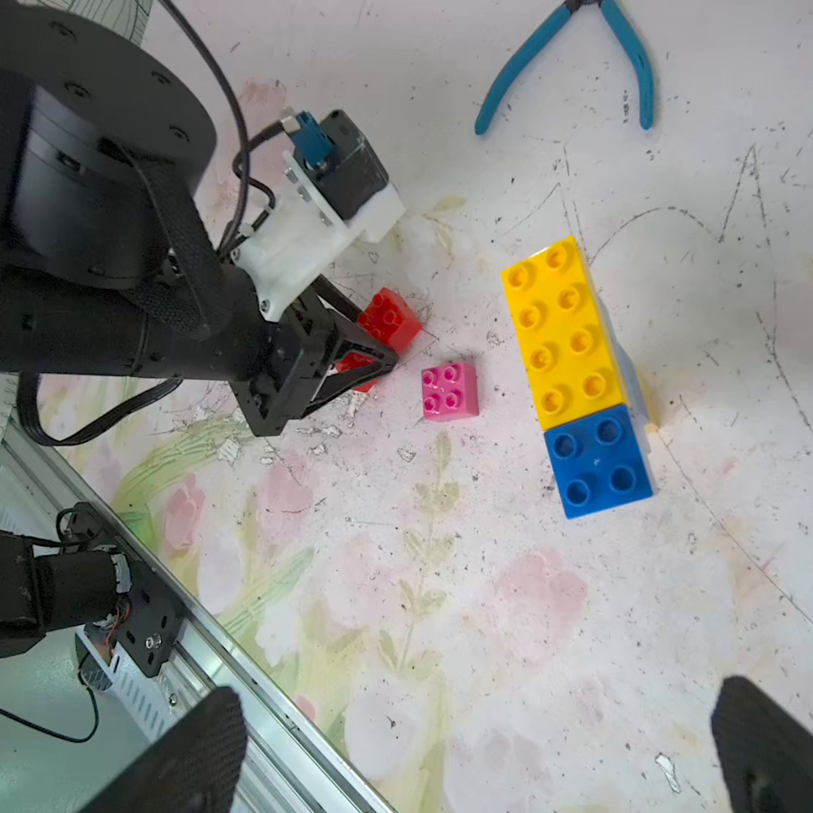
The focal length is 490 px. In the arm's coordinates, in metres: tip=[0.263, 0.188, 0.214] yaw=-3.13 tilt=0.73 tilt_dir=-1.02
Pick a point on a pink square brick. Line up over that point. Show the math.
Pink square brick: at (447, 382)
Spot straight below the gripper: (627, 579)
Error right in the image ≈ -0.103 m
Error up in the image ≈ 0.109 m
Image right, in the arm's axes = (cos(yaw), sin(yaw)) = (cos(-3.13), sin(-3.13)) = (-1.000, -0.012)
Image up, in the arm's axes = (-sin(yaw), cos(yaw)) = (0.012, -1.000)
Move = error right * image right + error up * image up = -0.103 * (-1.000, -0.012) + 0.109 * (0.012, -1.000) = (0.104, -0.108) m
Goal = tip + move = (0.263, 0.188) + (0.104, -0.108) = (0.367, 0.080) m
Distance to move = sqrt(0.104^2 + (-0.108)^2) = 0.150 m
Already lined up (within 0.02 m)? 0.150 >= 0.02, so no
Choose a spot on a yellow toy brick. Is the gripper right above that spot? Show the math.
Yellow toy brick: at (560, 327)
Spot straight below the gripper: (627, 579)
Error right in the image ≈ -0.004 m
Error up in the image ≈ 0.099 m
Image right, in the arm's axes = (cos(yaw), sin(yaw)) = (cos(-3.13), sin(-3.13)) = (-1.000, -0.012)
Image up, in the arm's axes = (-sin(yaw), cos(yaw)) = (0.012, -1.000)
Move = error right * image right + error up * image up = -0.004 * (-1.000, -0.012) + 0.099 * (0.012, -1.000) = (0.005, -0.099) m
Goal = tip + move = (0.263, 0.188) + (0.005, -0.099) = (0.268, 0.089) m
Distance to move = sqrt(0.005^2 + (-0.099)^2) = 0.099 m
Lined up (within 0.02 m)? 0.099 >= 0.02, so no
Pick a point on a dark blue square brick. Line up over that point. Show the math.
Dark blue square brick: at (594, 447)
Spot straight below the gripper: (627, 579)
Error right in the image ≈ 0.007 m (measured parallel to the ground, though from here the point appears left of the landing spot)
Error up in the image ≈ 0.057 m
Image right, in the arm's axes = (cos(yaw), sin(yaw)) = (cos(-3.13), sin(-3.13)) = (-1.000, -0.012)
Image up, in the arm's axes = (-sin(yaw), cos(yaw)) = (0.012, -1.000)
Move = error right * image right + error up * image up = 0.007 * (-1.000, -0.012) + 0.057 * (0.012, -1.000) = (-0.006, -0.057) m
Goal = tip + move = (0.263, 0.188) + (-0.006, -0.057) = (0.257, 0.131) m
Distance to move = sqrt((-0.006)^2 + (-0.057)^2) = 0.057 m
Already lined up (within 0.02 m)? 0.057 >= 0.02, so no
